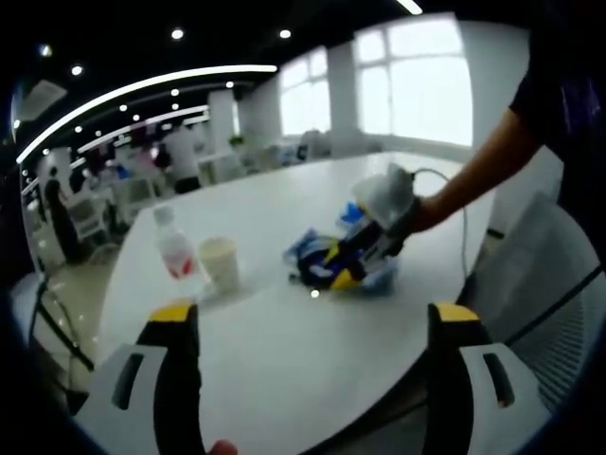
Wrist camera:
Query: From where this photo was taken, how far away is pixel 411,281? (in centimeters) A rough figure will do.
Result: 32
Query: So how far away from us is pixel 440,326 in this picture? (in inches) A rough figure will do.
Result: 3
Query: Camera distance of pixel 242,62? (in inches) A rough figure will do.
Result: 136
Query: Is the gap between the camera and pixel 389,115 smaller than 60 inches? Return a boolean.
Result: false
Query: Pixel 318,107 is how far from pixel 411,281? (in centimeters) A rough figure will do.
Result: 382
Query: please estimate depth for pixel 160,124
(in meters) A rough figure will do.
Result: 2.19
